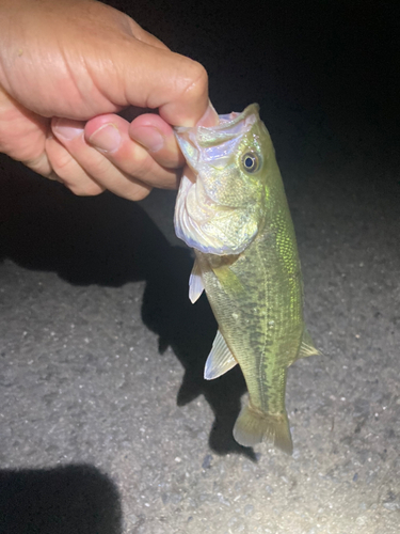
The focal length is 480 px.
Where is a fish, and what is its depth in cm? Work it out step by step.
Position in the image: (244, 264)
Edges: (222, 116), (276, 446)
Size in pixels = sqrt((276 - 222)^2 + (446 - 116)^2) = 334 px
Physical size ≈ 17.0 cm
Depth = focal length * physical size / size in pixels = 480 * 17.0 / 334 = 24.4 cm
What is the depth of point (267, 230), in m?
0.243
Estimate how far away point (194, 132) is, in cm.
22.7
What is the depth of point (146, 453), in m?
0.361
